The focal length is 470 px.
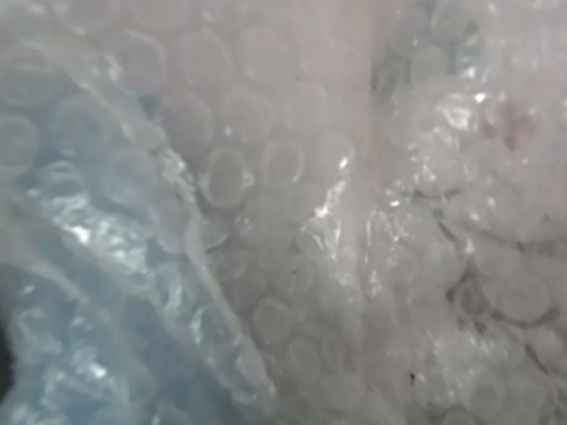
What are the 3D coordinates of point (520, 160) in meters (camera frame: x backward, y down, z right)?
(-0.096, -0.011, 0.052)

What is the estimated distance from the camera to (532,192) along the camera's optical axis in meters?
0.095

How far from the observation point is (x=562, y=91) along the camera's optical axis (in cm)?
9.2

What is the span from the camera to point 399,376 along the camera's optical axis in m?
0.109

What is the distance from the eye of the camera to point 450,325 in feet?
0.339

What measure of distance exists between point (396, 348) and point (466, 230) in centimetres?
3.1

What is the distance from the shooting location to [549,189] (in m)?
0.093

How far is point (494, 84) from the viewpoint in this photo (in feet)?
0.320

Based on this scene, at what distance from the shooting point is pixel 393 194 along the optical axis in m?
0.108

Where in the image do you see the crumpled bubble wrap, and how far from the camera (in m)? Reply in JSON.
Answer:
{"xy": [412, 192], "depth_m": 0.106}

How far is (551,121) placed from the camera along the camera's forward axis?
0.305 feet

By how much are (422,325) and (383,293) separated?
11 mm

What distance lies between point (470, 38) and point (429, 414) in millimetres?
80

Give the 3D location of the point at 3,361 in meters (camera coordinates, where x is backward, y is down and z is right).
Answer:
(-0.088, 0.023, -0.046)

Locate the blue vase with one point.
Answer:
(90,337)
